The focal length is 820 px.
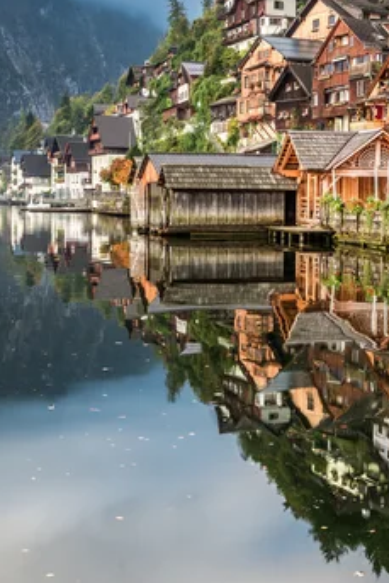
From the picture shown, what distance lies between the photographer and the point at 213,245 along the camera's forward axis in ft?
144

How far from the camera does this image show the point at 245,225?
47793 millimetres

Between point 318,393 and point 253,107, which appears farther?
point 253,107

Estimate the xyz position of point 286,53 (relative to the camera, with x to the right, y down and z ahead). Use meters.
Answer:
(8.18, -21.21, 71.69)

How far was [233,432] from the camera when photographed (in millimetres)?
11533

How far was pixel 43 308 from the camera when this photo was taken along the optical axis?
2302cm

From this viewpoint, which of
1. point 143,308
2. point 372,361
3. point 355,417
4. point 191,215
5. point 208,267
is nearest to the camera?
point 355,417

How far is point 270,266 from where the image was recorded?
1309 inches

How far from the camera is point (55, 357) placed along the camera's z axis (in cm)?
1648

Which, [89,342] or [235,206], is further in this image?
[235,206]

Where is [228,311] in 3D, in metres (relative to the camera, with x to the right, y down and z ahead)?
(0.89, 0.52, 21.42)

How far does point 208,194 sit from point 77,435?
36051 millimetres

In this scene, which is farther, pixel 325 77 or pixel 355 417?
pixel 325 77

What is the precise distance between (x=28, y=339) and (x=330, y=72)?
52795 mm

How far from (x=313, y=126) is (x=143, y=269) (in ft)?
133

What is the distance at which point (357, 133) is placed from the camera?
45.9 m

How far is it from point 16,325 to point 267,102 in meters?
58.0

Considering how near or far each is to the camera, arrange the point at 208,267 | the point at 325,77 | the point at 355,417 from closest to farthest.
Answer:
the point at 355,417 < the point at 208,267 < the point at 325,77

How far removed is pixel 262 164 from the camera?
50.5m

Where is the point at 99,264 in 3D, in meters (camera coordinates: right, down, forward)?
(-4.20, -1.21, 36.10)

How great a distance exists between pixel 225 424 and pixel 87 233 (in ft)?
162

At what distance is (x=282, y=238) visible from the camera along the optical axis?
151 feet

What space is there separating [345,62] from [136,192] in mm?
20453
